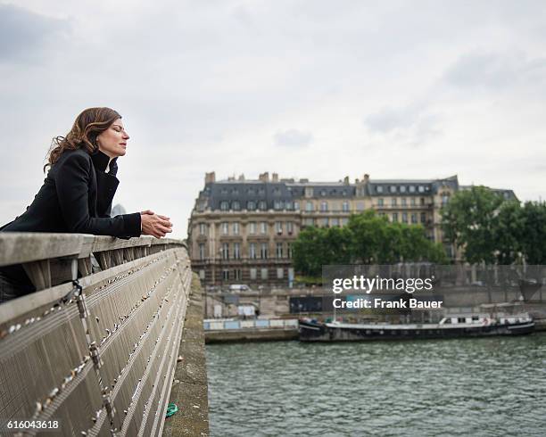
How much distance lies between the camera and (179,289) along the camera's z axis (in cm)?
1452

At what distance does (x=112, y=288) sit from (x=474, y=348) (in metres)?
40.8

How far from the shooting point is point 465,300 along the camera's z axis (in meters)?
57.8

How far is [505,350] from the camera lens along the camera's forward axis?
40094 millimetres

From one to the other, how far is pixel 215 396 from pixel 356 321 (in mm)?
26276

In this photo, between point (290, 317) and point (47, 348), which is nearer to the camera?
point (47, 348)

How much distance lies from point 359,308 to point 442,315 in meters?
5.79

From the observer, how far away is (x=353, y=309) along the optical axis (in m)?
52.8

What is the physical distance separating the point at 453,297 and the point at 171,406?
54207mm

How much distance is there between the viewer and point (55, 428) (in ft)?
6.57

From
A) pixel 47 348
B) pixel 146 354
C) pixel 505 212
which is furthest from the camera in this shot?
pixel 505 212

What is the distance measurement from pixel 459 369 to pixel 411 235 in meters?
43.7

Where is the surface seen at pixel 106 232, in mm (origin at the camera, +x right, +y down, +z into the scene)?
(-839, 70, 3600)

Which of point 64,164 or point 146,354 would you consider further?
point 146,354

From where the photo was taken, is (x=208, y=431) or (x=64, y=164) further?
(x=208, y=431)

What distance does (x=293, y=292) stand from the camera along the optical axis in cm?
6631

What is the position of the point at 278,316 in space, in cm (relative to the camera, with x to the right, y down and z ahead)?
(50, 838, 6122)

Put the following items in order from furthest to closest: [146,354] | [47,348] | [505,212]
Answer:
[505,212]
[146,354]
[47,348]

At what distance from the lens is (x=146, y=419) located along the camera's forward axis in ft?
12.7

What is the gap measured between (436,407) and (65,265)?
22.9m

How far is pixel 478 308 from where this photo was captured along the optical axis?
5441 cm

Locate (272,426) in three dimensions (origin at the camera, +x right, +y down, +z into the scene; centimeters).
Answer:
(-1, 608, 2083)

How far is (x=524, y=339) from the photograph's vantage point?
45969mm
